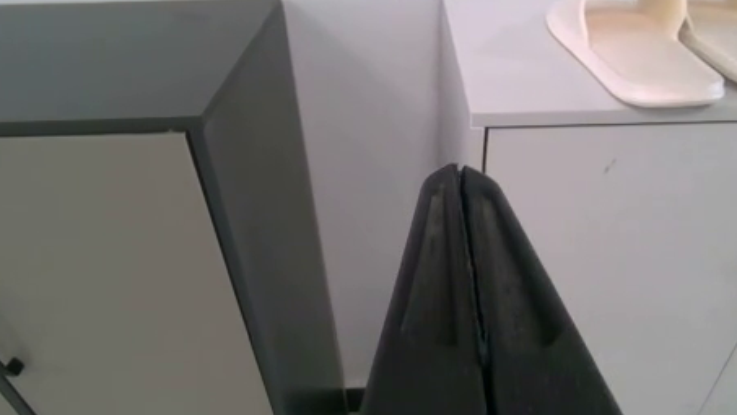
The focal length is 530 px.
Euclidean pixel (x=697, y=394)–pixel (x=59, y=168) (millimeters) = 686
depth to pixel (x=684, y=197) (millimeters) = 411
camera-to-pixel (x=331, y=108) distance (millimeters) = 729
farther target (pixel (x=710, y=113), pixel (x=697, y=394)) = pixel (x=697, y=394)
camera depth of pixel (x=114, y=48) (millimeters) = 506
